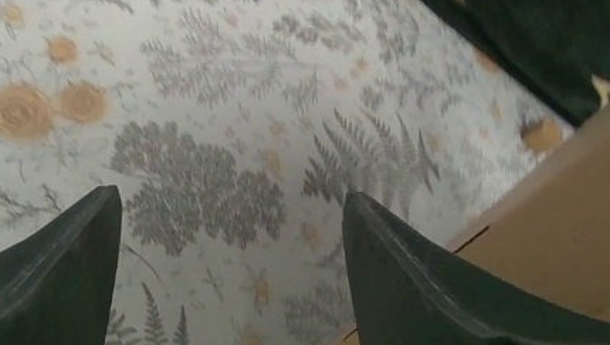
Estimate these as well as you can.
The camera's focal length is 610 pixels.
pixel (169, 9) camera depth: 44.2 cm.
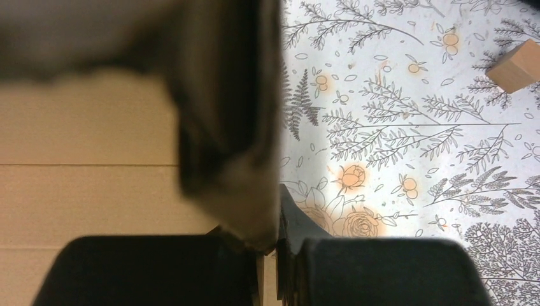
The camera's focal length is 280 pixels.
pixel (88, 25) camera depth: 20.8 cm.
